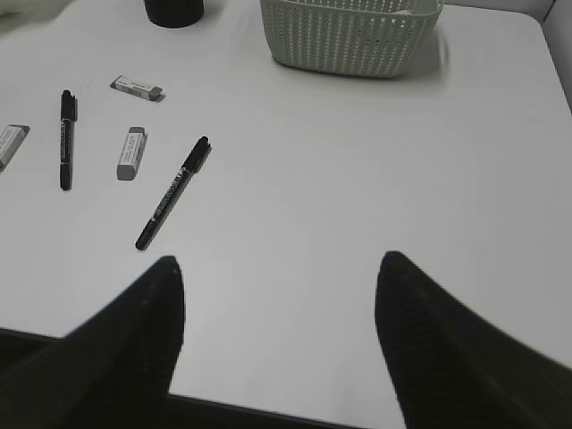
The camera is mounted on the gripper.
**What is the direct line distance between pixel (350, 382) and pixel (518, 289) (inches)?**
6.3in

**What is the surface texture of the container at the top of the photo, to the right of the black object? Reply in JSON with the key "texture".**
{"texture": "woven"}

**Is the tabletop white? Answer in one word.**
Yes

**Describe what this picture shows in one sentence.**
Two black pens and three small grey-and-white blocks that look like erasers lie on the left of a white table, with a woven grey basket and a black container at the far edge and two dark gripper fingers in the foreground.

